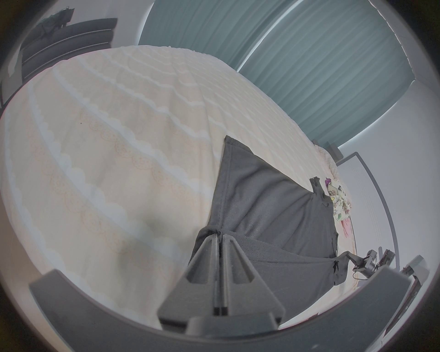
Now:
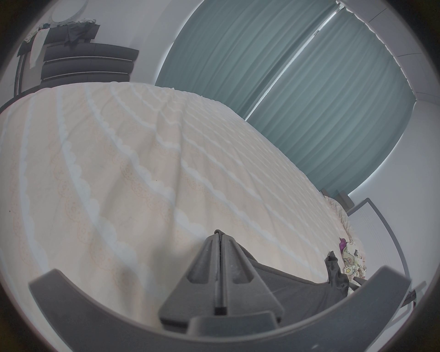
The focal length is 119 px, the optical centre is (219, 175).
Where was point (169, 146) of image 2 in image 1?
[189, 86]
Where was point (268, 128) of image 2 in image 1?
[260, 79]
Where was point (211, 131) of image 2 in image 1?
[211, 79]
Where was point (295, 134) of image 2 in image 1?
[286, 86]
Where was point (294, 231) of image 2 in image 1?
[281, 149]
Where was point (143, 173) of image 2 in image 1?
[181, 98]
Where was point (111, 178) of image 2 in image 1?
[165, 99]
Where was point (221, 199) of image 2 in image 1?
[228, 116]
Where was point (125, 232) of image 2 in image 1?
[183, 121]
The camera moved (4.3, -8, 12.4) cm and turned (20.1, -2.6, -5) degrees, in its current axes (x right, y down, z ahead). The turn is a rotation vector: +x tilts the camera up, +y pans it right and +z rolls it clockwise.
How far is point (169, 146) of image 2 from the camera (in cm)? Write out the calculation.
Same point in image 1: (189, 86)
Lens distortion: too large to triangulate
Depth ~ 20.6 cm
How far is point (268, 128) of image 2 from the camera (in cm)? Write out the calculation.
Same point in image 1: (260, 79)
Lens distortion: too large to triangulate
Depth ~ 133.4 cm
